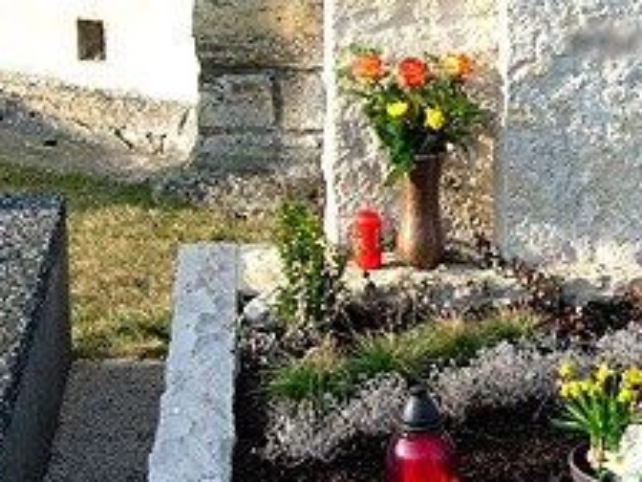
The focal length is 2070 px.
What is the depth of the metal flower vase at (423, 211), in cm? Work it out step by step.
Endpoints: (420, 154), (420, 269)
Actual span ≈ 36.4 cm
Apparent span = 269 - 154 = 115 px
Depth = focal length * actual span / apparent span = 2070 * 36.4 / 115 = 655.2 cm
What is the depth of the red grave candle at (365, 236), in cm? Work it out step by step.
Endpoints: (367, 208), (367, 271)
Actual span ≈ 19.9 cm
Apparent span = 271 - 208 = 63 px
Depth = focal length * actual span / apparent span = 2070 * 19.9 / 63 = 653.9 cm
